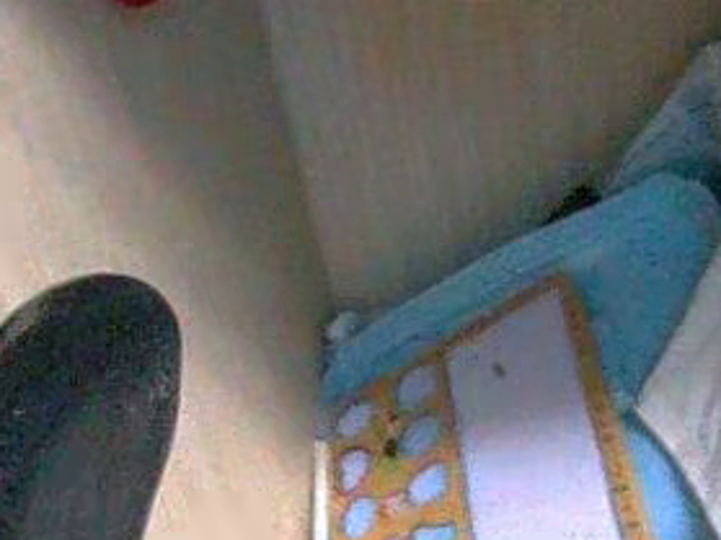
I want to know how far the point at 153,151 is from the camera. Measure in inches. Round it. 20 in
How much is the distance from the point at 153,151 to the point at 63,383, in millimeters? 440 mm
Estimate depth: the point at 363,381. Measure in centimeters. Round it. 71 cm
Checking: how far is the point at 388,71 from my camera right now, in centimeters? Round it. 68 cm
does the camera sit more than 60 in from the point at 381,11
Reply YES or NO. NO
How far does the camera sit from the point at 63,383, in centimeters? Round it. 8 cm
